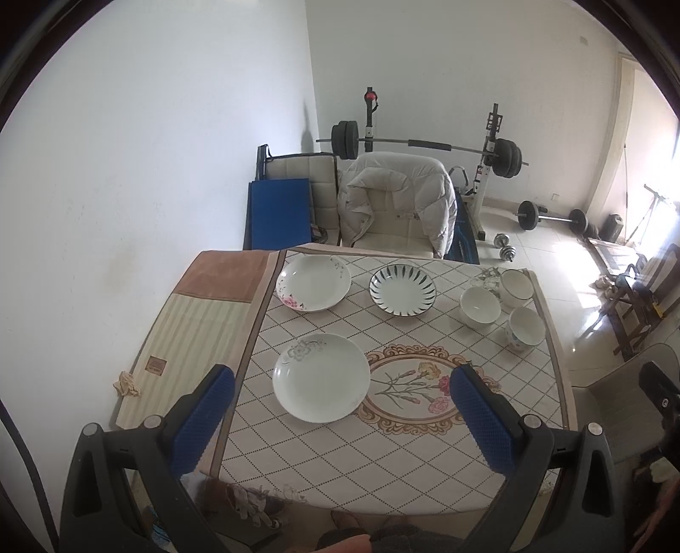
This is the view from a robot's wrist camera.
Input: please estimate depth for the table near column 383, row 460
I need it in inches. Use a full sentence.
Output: From the viewpoint of this photo, the table near column 383, row 460 is 16.5 inches away.
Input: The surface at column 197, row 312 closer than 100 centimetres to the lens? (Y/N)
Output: Y
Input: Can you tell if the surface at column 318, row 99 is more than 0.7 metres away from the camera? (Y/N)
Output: Y
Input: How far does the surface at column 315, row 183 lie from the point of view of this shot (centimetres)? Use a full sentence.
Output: The distance from the camera to the surface at column 315, row 183 is 117.4 centimetres.
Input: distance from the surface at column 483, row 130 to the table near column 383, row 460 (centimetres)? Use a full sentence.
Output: The real-world distance between the surface at column 483, row 130 and the table near column 383, row 460 is approximately 236.3 centimetres.
